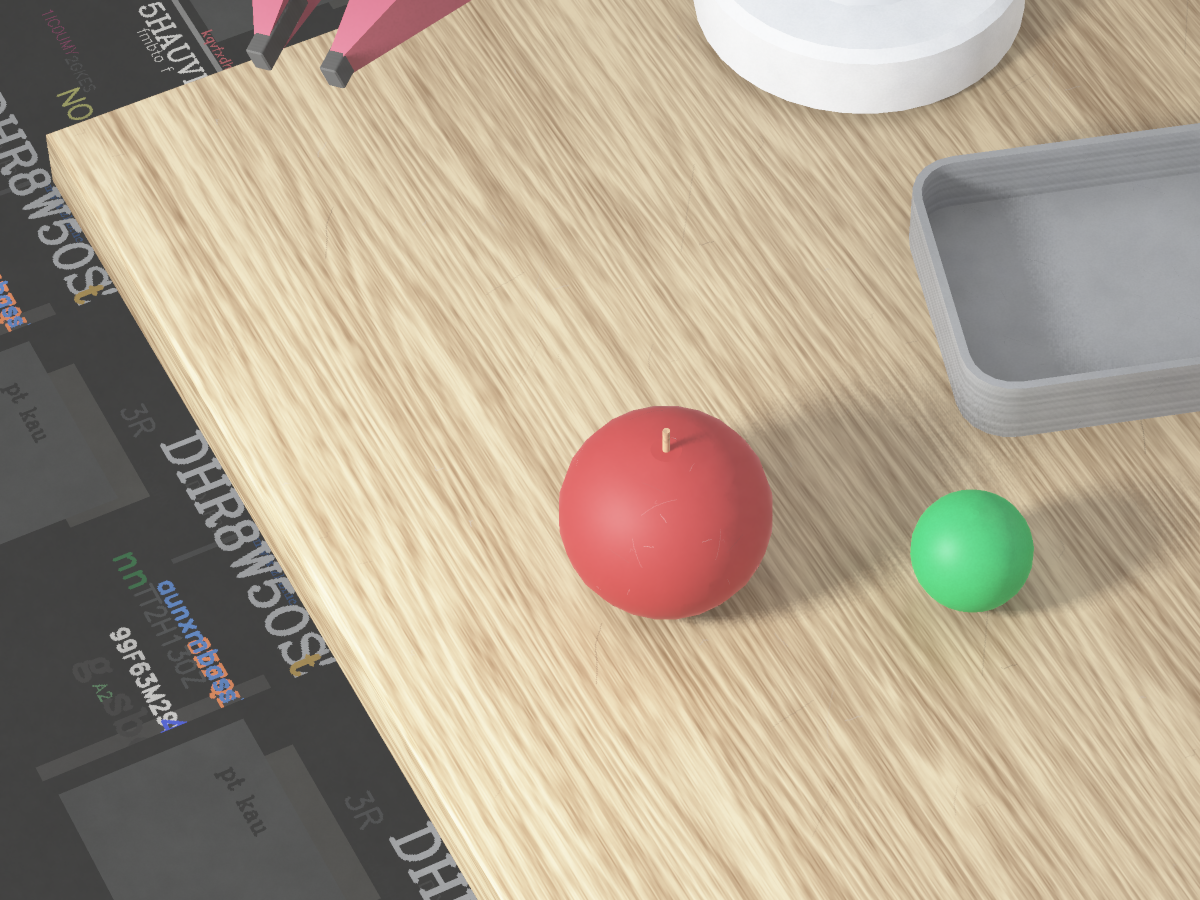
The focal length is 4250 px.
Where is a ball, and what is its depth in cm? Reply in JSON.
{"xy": [972, 550], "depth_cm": 145.6}
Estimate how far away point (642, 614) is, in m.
1.46
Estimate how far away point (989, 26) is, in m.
1.63
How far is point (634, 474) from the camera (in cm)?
144.1
